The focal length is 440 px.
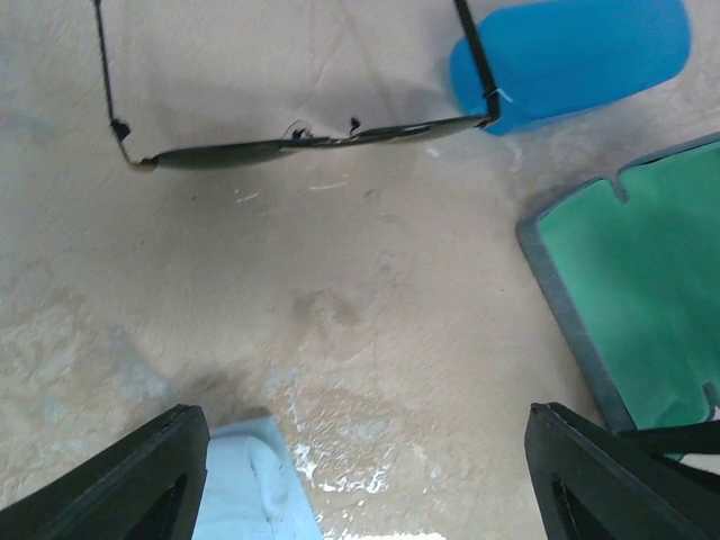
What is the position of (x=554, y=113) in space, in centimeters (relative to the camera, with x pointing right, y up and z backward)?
(9.3, 7.7, -21.1)

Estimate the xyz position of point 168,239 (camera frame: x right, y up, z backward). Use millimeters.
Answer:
(-76, 13, -171)

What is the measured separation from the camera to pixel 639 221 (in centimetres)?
24.8

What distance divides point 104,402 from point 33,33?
0.138 m

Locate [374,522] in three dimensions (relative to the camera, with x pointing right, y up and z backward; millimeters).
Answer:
(5, -110, -191)

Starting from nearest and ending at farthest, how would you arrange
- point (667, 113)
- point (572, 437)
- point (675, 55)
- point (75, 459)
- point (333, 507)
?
1. point (572, 437)
2. point (75, 459)
3. point (333, 507)
4. point (675, 55)
5. point (667, 113)

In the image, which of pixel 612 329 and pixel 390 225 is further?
pixel 612 329

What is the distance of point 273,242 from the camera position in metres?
0.186

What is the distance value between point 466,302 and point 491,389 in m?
0.046

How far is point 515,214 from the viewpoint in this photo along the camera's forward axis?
0.237m

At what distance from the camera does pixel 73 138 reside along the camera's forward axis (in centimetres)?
16.2

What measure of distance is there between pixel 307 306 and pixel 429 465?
0.094 m

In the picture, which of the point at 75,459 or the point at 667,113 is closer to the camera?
the point at 75,459

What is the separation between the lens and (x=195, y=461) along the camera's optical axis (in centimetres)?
9.7

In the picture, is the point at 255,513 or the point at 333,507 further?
the point at 333,507

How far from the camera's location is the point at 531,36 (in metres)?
0.204

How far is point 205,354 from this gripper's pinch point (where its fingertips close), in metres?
0.099

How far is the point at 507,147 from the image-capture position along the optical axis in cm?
23.9

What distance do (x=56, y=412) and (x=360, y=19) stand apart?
21.1 cm

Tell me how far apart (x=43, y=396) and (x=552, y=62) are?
0.254 meters

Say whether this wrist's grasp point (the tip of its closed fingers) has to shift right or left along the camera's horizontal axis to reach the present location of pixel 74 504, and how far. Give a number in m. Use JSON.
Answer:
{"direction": "left", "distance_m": 0.040}

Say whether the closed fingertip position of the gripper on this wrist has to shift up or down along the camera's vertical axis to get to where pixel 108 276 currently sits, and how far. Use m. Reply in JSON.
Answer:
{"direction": "up", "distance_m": 0.032}

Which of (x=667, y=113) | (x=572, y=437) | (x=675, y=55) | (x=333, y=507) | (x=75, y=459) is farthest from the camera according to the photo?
(x=667, y=113)

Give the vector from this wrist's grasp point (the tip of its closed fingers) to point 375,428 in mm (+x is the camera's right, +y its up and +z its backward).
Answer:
(5, -36, -100)

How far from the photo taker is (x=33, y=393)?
15.0 centimetres

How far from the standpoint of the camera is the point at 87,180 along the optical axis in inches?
6.39

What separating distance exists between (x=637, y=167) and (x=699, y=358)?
0.127 m
